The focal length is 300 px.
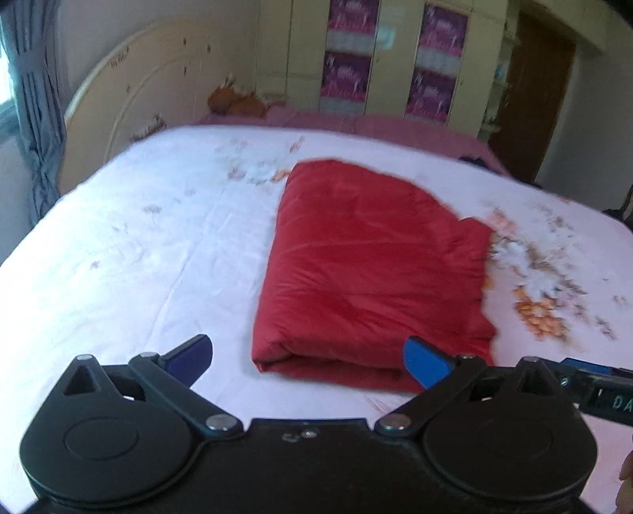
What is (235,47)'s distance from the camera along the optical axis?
1540mm

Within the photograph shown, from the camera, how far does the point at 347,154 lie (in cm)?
61.0

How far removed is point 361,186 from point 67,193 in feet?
2.938

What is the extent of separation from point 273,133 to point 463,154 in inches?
53.41

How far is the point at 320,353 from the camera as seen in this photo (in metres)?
0.218

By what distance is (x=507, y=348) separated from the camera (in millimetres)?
288

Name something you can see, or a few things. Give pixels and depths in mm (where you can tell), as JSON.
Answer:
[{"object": "red quilted jacket", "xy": [372, 272], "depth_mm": 260}, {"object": "bed sheet", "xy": [138, 245], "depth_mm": 349}, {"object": "brown door", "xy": [530, 103], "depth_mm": 2093}, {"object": "grey curtain", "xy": [35, 99]}, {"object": "cream headboard", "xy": [131, 118], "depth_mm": 870}]

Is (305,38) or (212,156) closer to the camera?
(212,156)

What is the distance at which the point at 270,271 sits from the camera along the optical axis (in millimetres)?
280

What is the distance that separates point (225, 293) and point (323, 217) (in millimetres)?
134

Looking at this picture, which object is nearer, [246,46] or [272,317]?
[272,317]

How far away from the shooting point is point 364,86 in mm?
2079

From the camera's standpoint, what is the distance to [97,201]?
1.369ft

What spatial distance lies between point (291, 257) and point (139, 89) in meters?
1.105

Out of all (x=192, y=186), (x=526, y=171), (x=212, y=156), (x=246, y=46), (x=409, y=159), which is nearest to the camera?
(x=192, y=186)

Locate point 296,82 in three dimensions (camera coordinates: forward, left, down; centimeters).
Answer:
(211.5, 12.5, -154.7)

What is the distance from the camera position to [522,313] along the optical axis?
0.327 metres

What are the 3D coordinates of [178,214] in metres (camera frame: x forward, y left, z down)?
(0.406, 0.200, -0.079)
